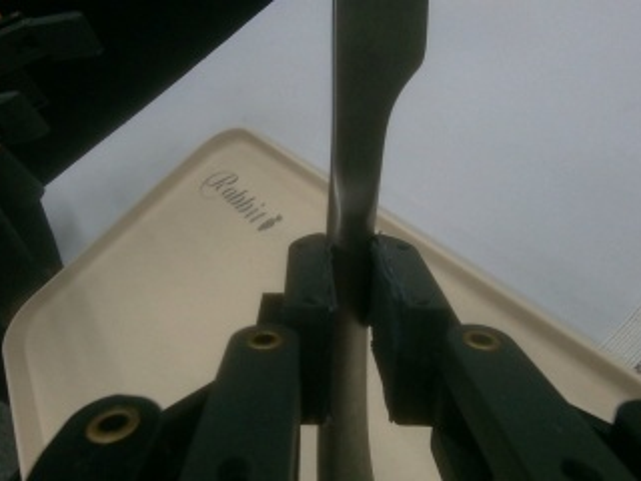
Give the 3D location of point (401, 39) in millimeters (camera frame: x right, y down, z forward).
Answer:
(15, -38, 82)

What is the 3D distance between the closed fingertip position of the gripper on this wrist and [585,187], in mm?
191

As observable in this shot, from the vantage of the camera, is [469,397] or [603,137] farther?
[603,137]

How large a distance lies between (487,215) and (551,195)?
0.115 ft

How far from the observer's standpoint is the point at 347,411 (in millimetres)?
98

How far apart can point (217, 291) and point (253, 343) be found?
0.233 metres

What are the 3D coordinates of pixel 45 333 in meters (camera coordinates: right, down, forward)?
(-0.220, 0.074, 0.338)

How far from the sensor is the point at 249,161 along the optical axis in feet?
1.192

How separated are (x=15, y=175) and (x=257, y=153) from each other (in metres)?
0.181

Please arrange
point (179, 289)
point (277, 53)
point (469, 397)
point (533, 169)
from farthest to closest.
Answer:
point (277, 53)
point (179, 289)
point (533, 169)
point (469, 397)

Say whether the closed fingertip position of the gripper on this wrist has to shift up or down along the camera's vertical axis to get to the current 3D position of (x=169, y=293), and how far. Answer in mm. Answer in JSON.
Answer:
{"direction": "down", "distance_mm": 30}

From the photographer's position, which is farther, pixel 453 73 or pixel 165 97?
pixel 165 97

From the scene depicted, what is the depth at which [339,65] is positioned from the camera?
0.276 feet

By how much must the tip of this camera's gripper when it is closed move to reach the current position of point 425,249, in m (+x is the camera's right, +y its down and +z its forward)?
(0.052, -0.004, 0.131)

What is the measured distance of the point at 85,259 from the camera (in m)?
0.367

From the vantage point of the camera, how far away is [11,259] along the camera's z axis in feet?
1.244

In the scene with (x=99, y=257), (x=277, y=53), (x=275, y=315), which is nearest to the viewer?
(x=275, y=315)

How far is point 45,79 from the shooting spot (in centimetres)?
52.9

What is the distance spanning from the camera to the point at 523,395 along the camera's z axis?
58 millimetres

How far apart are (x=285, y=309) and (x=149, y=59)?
24.91 inches

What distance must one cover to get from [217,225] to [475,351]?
0.936 ft

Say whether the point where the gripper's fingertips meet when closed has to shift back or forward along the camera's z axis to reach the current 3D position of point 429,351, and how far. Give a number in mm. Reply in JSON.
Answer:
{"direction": "back", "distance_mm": 36}

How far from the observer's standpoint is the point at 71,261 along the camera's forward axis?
0.387 metres

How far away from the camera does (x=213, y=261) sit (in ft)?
1.025

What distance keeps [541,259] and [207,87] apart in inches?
15.04

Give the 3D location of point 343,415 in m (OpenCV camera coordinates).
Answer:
(0.005, 0.039, 0.098)

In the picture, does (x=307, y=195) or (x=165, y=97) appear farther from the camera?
(x=165, y=97)
